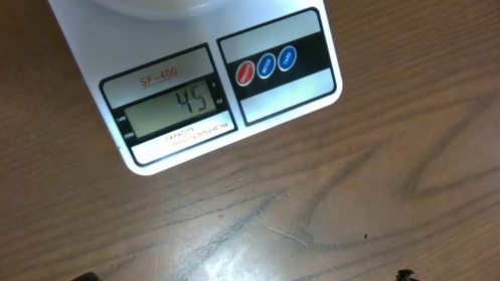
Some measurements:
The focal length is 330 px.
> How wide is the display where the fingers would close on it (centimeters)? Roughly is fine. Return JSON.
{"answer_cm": 2}
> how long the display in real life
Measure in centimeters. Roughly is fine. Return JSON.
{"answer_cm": 5}
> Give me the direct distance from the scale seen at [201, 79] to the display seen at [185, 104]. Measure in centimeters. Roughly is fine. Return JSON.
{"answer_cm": 2}
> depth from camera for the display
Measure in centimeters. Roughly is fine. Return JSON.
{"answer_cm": 20}
